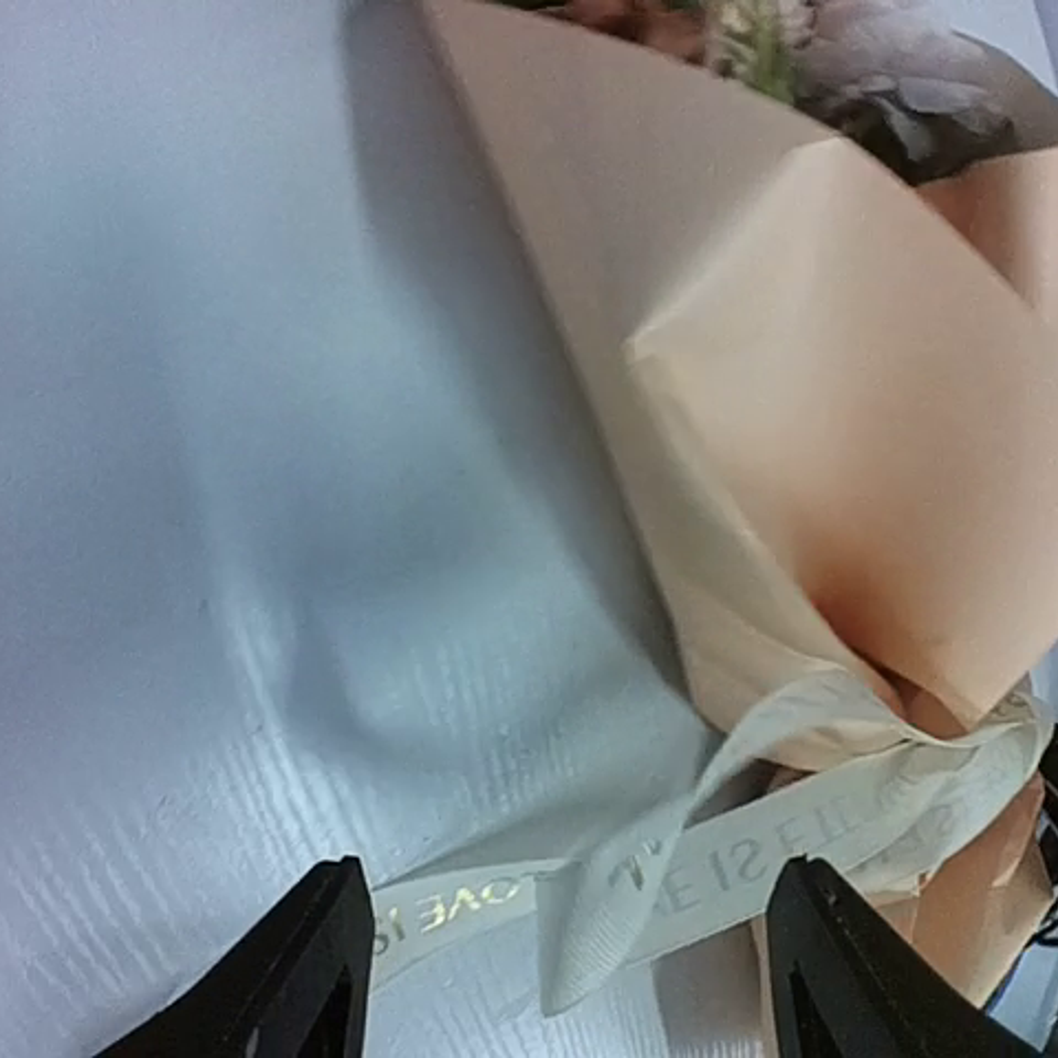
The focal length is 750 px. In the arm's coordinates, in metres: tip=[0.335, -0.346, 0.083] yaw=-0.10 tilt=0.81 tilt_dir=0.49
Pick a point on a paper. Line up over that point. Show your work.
Paper: pixel (840, 397)
Going straight down, the gripper lands at: (352, 748)
Gap right in the picture ≈ 0.059 m
Gap up in the picture ≈ 0.071 m
Picture right, in the arm's axes = (cos(yaw), sin(yaw)) = (cos(-0.10), sin(-0.10)) = (0.995, -0.100)
Picture up, in the arm's axes = (-sin(yaw), cos(yaw)) = (0.100, 0.995)
Move = gap right × picture right + gap up × picture up = 0.059 × (0.995, -0.100) + 0.071 × (0.100, 0.995) = (0.066, 0.065) m
New position = tip + move = (0.335, -0.346) + (0.066, 0.065) = (0.401, -0.281) m
Distance to move = √(0.066² + 0.065²) = 0.093 m
Lined up to begin with (within 0.02 m)? 0.093 ≥ 0.02, so no
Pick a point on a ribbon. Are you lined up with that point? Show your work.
Ribbon: pixel (823, 829)
Going straight down, the gripper lands at: (352, 748)
Gap right in the picture ≈ 0.099 m
Gap up in the picture ≈ -0.031 m
Picture right, in the arm's axes = (cos(yaw), sin(yaw)) = (cos(-0.10), sin(-0.10)) = (0.995, -0.100)
Picture up, in the arm's axes = (-sin(yaw), cos(yaw)) = (0.100, 0.995)
Move = gap right × picture right + gap up × picture up = 0.099 × (0.995, -0.100) + (-0.031) × (0.100, 0.995) = (0.095, -0.041) m
New position = tip + move = (0.335, -0.346) + (0.095, -0.041) = (0.430, -0.387) m
Distance to move = √(0.095² + (-0.041)²) = 0.103 m
Lined up (within 0.02 m)? 0.103 ≥ 0.02, so no
